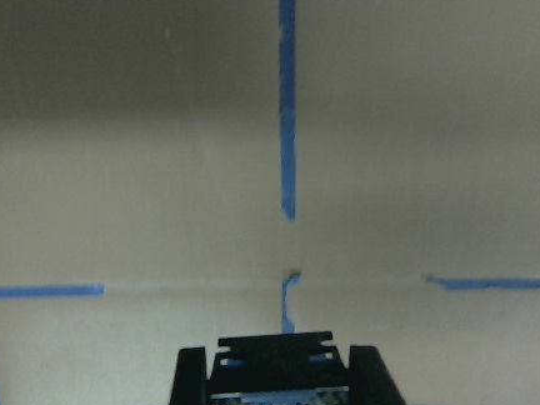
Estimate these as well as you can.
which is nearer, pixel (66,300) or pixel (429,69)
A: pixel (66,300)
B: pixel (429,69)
B

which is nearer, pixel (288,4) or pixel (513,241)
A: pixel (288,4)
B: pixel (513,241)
A

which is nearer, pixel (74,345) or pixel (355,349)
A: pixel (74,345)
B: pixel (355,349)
B

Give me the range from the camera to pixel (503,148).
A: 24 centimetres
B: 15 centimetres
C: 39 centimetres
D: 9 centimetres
C

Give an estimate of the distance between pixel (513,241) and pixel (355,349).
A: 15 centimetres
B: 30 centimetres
B

